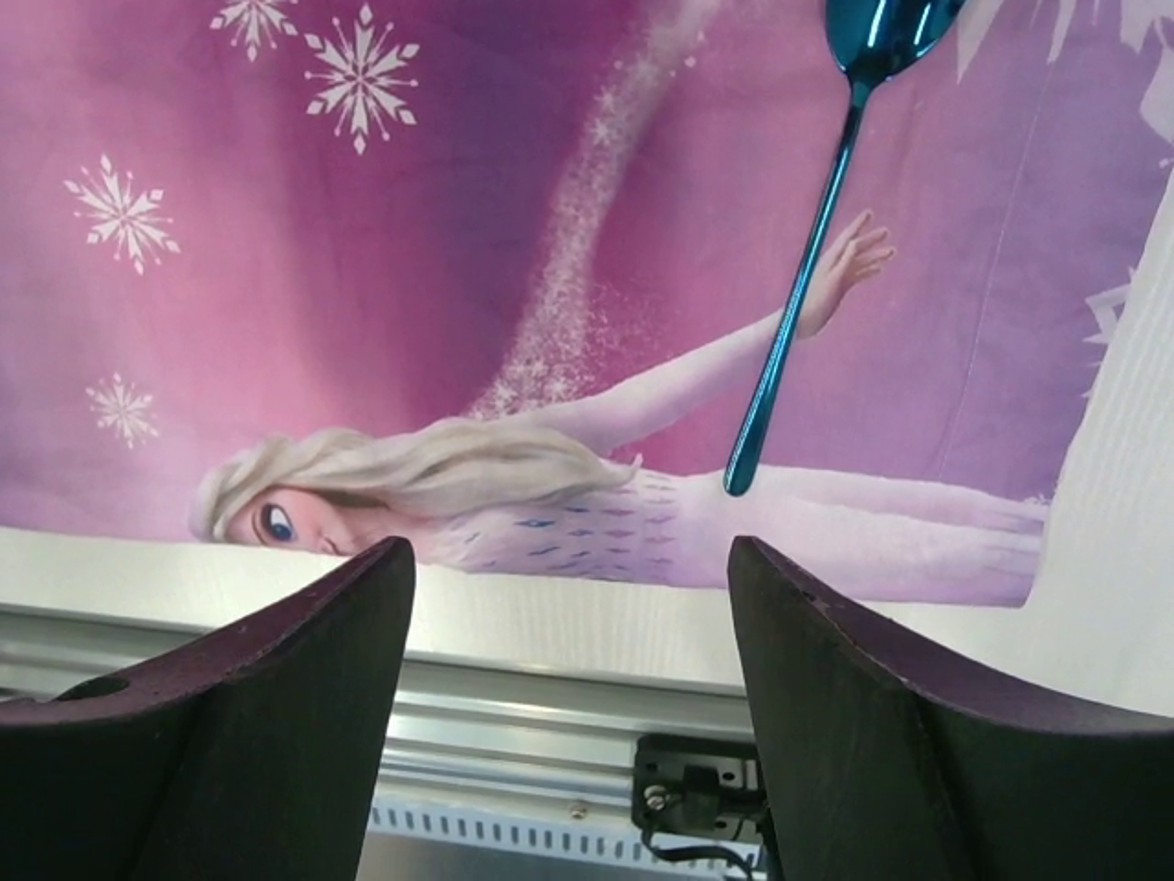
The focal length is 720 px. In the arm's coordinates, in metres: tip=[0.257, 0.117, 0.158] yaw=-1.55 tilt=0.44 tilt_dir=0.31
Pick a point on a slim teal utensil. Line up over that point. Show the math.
Slim teal utensil: at (877, 37)
Going straight down, the gripper lands at: (623, 337)
Error right in the image: about 0.073 m
Error up in the image: about 0.101 m
Image right, in the arm's axes = (cos(yaw), sin(yaw)) = (cos(-1.55), sin(-1.55)) = (0.021, -1.000)
Image up, in the arm's axes = (-sin(yaw), cos(yaw)) = (1.000, 0.021)
Move = error right * image right + error up * image up = 0.073 * (0.021, -1.000) + 0.101 * (1.000, 0.021) = (0.103, -0.071) m
Goal = tip + move = (0.257, 0.117) + (0.103, -0.071) = (0.360, 0.046) m
Length of the move = sqrt(0.103^2 + (-0.071)^2) = 0.125 m
Lined up already (within 0.02 m)? 0.125 >= 0.02, so no
